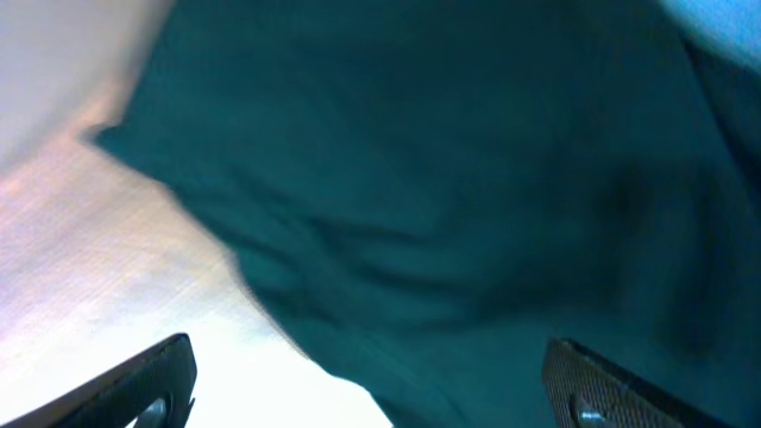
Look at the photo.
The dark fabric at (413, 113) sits 25 centimetres from the camera.
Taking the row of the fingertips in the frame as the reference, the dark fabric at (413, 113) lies above it.
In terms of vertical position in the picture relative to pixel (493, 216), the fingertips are further down.
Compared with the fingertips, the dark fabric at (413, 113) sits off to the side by 2 centimetres right.
